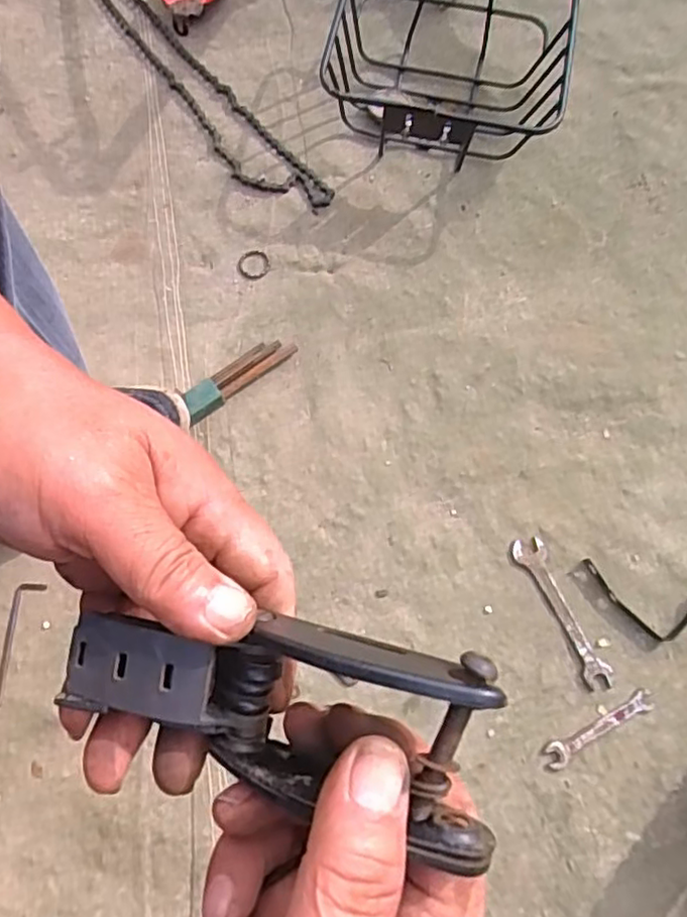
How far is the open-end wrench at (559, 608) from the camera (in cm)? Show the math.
Edges: (520, 539), (602, 690)
True size parallel to the image plane ≈ 17.2 cm
Size in the image = sqrt((602 - 520)^2 + (690 - 539)^2) = 172 px
Focal length ≈ 640 px
Depth = focal length * true size / size in the image = 640 * 17.2 / 172 = 64.0 cm
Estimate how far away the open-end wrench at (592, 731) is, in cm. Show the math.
Edges: (544, 764), (649, 694)
True size parallel to the image plane ≈ 11.9 cm
Size in the image = sqrt((649 - 544)^2 + (764 - 694)^2) = 126 px
Depth = focal length * true size / size in the image = 640 * 11.9 / 126 = 60.4 cm
